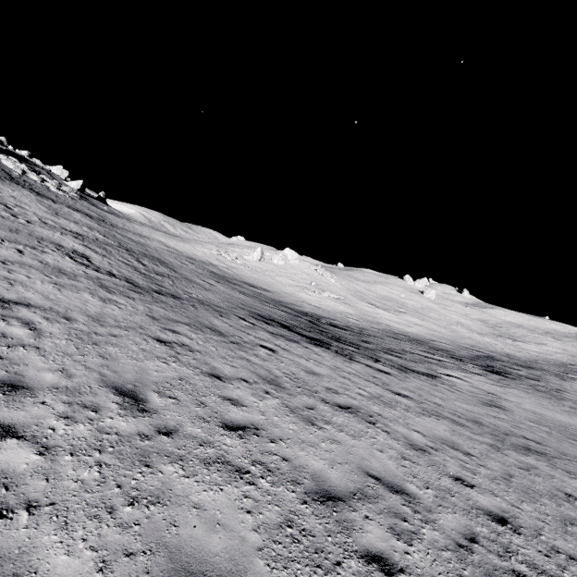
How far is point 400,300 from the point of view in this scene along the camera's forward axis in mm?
63134

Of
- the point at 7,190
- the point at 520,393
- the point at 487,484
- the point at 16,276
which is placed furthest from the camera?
the point at 7,190

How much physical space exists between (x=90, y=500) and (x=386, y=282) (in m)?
81.4

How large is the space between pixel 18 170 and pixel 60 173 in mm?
33369

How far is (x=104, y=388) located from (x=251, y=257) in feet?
142

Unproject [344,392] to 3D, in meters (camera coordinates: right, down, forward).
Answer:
(1.94, 3.63, 10.24)

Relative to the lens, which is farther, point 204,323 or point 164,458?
point 204,323

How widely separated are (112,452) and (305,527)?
3.15 m

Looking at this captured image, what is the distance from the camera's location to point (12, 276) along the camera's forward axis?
9632 millimetres

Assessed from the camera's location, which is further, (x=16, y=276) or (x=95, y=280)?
(x=95, y=280)

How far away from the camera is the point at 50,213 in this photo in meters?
22.8

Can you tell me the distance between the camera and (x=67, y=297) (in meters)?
9.61

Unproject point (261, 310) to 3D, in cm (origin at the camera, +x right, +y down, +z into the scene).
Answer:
(-185, 150, 1991)

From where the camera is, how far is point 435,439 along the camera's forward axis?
8.96 metres

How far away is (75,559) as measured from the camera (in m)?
3.06

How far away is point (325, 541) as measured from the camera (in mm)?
4268

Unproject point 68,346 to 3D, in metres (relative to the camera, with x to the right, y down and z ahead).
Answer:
(-5.15, 1.37, 6.89)

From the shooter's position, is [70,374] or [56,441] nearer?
[56,441]

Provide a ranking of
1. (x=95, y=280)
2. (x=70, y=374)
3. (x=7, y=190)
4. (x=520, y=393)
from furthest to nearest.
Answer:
(x=7, y=190), (x=520, y=393), (x=95, y=280), (x=70, y=374)

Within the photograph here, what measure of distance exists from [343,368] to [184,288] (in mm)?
9862

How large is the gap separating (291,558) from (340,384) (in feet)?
24.0

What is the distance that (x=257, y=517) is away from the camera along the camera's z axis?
168 inches

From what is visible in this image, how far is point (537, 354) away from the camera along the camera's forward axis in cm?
5063
